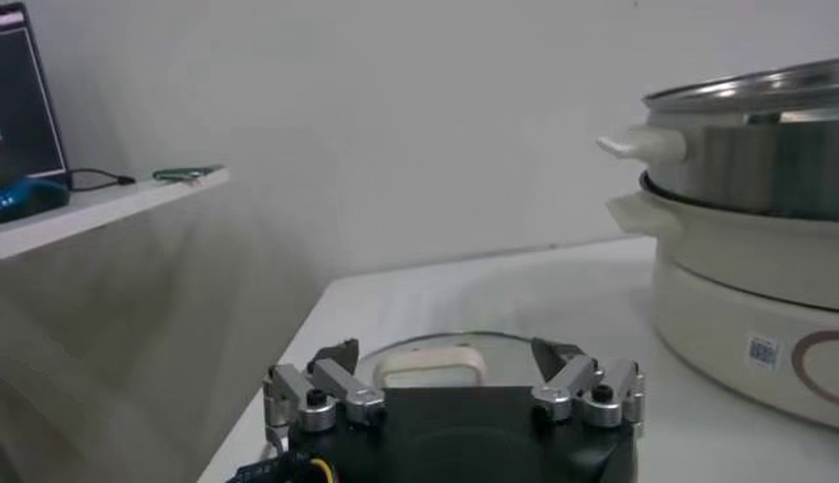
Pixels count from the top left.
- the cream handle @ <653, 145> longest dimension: 0.07 metres
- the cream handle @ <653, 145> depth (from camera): 0.32 metres
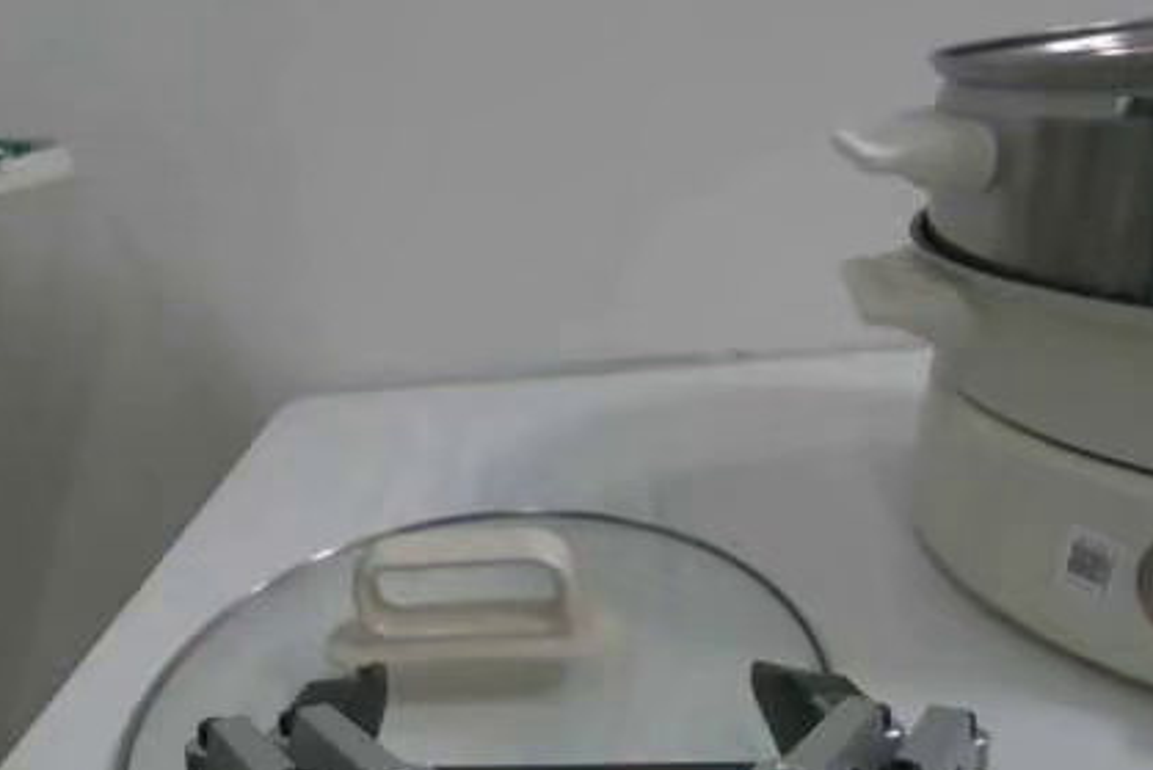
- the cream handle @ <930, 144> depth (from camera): 0.34 metres
